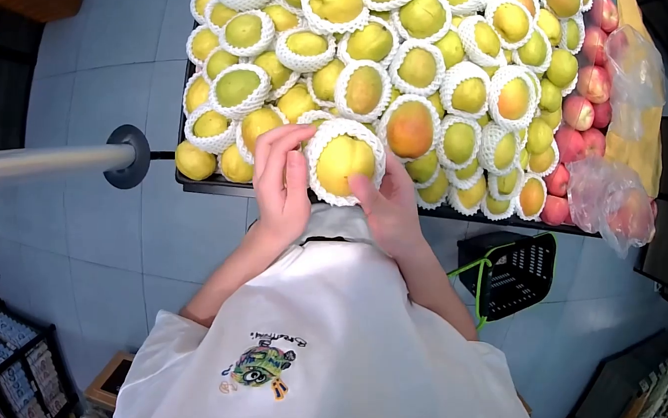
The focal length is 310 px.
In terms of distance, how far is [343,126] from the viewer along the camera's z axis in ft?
1.030

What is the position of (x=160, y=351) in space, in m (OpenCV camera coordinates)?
(-0.175, 0.149, 0.254)

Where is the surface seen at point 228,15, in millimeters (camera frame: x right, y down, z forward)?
(-158, -317, 401)

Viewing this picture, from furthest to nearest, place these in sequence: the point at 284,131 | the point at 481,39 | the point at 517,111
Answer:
the point at 517,111
the point at 481,39
the point at 284,131

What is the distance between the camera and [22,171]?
1165 millimetres

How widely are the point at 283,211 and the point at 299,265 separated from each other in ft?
0.343

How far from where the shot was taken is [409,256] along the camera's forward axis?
0.369 m

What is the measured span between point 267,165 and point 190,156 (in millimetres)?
228

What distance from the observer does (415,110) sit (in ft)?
1.344

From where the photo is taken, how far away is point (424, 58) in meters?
0.395

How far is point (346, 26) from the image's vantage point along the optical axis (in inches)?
14.47

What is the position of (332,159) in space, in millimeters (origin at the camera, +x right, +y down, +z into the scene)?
(-1, -52, 321)

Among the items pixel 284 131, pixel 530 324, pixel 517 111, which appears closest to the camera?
pixel 284 131

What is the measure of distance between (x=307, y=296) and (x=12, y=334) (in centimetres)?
240.2

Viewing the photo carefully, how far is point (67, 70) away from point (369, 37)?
1906 mm

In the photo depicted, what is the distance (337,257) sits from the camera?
40.8 centimetres

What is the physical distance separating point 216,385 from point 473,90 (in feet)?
1.596

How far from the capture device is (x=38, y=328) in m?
1.263

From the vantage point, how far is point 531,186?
0.542 m

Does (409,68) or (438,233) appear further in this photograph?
(438,233)

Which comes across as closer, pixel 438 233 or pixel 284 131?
pixel 284 131

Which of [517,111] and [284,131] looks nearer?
[284,131]

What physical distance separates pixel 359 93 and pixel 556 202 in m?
0.509
